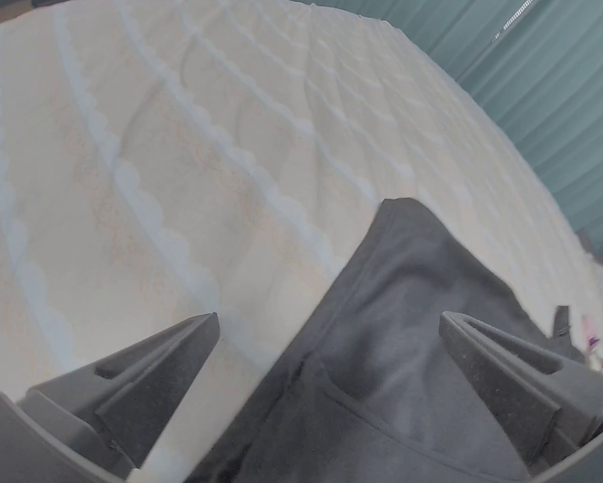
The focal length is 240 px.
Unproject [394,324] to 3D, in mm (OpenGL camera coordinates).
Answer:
(64, -60, -161)

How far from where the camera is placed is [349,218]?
0.19 metres

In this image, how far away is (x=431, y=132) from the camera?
13.18 inches

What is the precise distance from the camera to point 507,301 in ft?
0.74

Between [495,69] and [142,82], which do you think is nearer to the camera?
[142,82]

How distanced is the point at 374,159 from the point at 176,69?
0.730 ft

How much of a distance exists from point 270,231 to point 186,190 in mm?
61

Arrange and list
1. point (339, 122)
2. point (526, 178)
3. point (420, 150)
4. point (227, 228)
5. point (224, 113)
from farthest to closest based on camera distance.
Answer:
point (526, 178) → point (420, 150) → point (339, 122) → point (224, 113) → point (227, 228)

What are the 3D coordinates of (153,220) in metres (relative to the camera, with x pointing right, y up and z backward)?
(-0.087, 0.010, -0.131)

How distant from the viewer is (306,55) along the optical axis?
0.29m

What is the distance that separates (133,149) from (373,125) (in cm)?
25.8

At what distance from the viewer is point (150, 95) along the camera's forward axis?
16.0cm

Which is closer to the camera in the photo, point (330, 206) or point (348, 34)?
point (330, 206)

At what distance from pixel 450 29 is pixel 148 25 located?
4.896 ft

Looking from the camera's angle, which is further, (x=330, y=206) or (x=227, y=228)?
(x=330, y=206)

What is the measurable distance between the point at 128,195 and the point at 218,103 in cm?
11.6

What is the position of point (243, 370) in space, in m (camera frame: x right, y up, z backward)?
(-0.032, -0.069, -0.124)

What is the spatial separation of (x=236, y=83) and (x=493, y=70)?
1459 millimetres

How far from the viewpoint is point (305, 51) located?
0.30 meters

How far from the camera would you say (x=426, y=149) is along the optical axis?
30.3 cm

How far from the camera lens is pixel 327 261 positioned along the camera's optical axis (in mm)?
168

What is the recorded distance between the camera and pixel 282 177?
0.18 m

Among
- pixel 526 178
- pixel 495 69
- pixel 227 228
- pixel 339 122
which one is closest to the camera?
pixel 227 228
